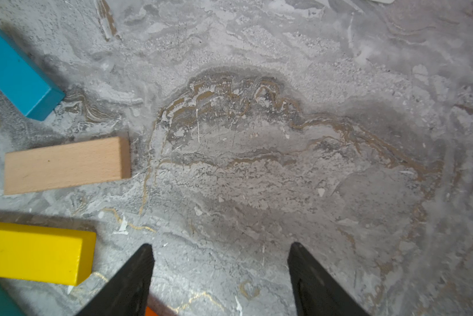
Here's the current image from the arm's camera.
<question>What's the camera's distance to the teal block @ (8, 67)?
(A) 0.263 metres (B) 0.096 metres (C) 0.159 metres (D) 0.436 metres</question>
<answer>C</answer>
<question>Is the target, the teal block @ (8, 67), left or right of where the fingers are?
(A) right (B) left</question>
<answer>B</answer>
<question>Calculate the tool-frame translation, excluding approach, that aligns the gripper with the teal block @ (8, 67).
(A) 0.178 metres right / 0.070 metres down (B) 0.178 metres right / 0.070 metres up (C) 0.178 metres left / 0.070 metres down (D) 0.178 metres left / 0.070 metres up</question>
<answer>D</answer>
